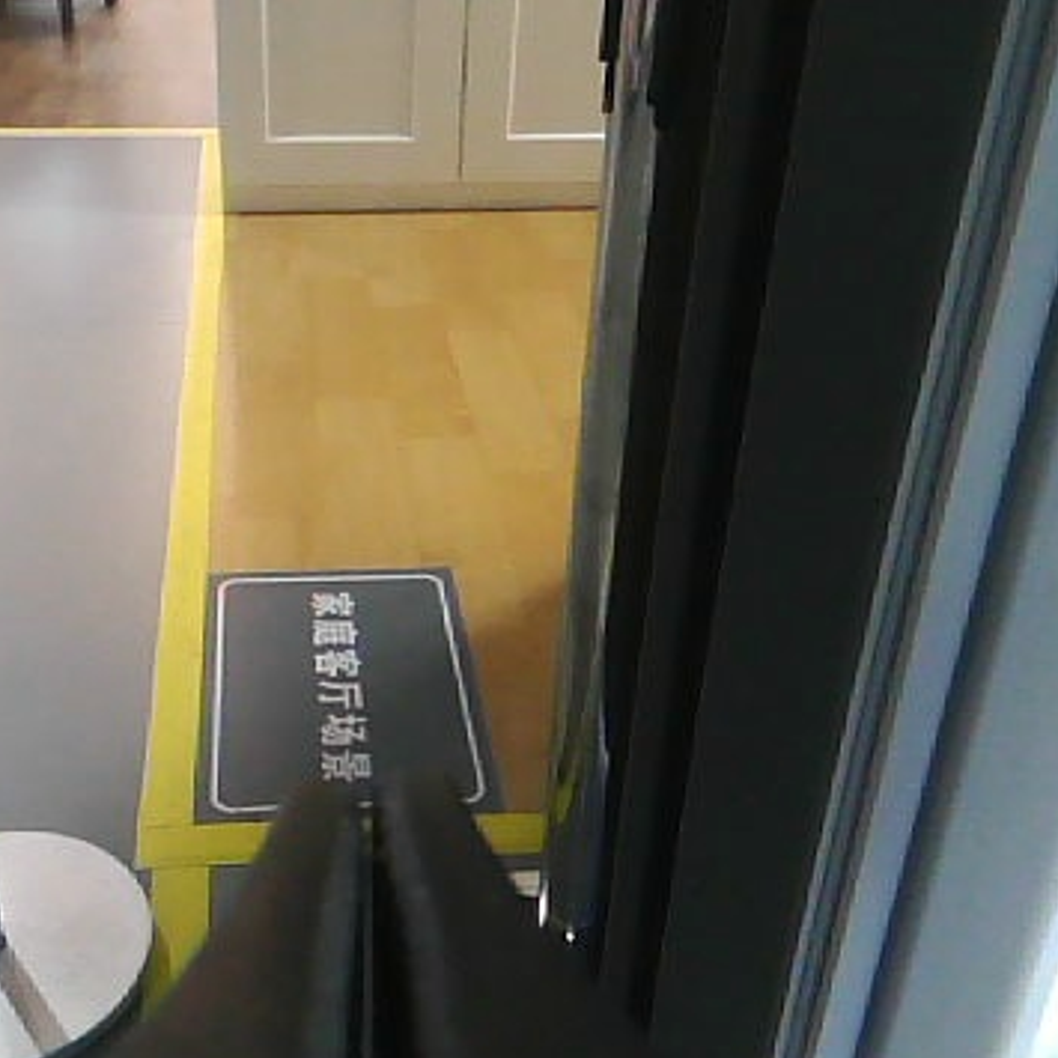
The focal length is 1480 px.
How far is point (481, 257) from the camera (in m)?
2.842
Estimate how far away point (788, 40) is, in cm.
28.8
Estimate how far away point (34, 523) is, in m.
2.008
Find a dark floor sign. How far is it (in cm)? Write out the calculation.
Location: (341, 675)
Edge pixels: (206, 698), (474, 689)
Size in the image = sqrt((474 - 206)^2 + (698 - 689)^2) = 268 px
Actual size: about 30.4 cm
Depth = focal length * actual size / size in the image = 1480 * 30.4 / 268 = 167.9 cm
